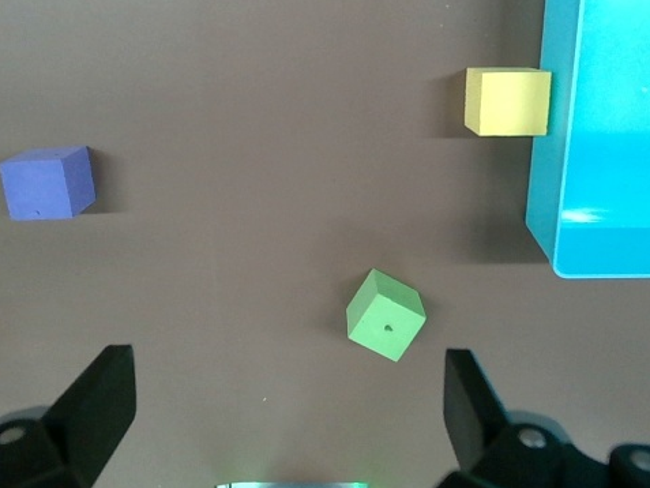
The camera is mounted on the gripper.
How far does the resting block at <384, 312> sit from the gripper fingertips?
about 39.7 centimeters
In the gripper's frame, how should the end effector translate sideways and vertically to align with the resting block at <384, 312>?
right 7.2 centimeters and down 13.3 centimeters
